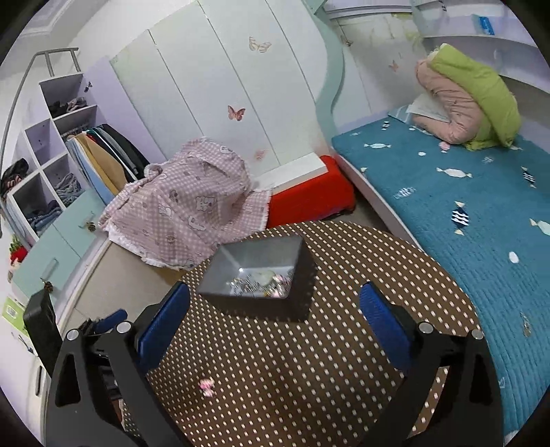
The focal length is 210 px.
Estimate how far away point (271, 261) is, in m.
0.324
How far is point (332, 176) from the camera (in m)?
1.217
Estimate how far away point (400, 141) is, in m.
0.998
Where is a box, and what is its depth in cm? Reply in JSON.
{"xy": [277, 255], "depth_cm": 30.8}
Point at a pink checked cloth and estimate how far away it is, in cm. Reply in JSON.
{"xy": [195, 202], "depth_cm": 93.3}
